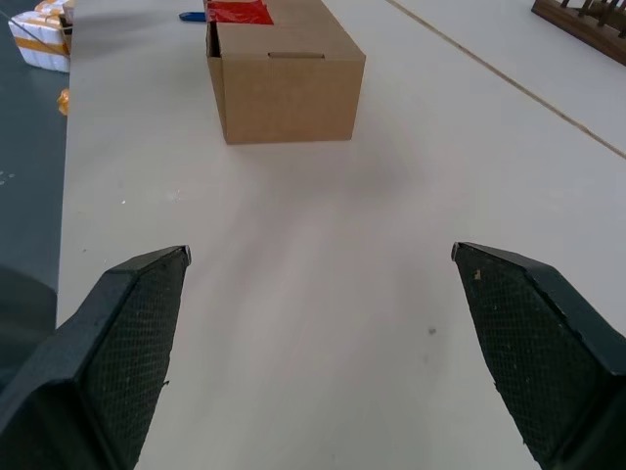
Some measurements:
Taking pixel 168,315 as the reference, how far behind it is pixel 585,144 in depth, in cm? 20.8 cm
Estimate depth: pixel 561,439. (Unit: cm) 6.4 cm
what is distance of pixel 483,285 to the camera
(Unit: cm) 8.9 cm
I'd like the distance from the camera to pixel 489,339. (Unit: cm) 8.6 cm
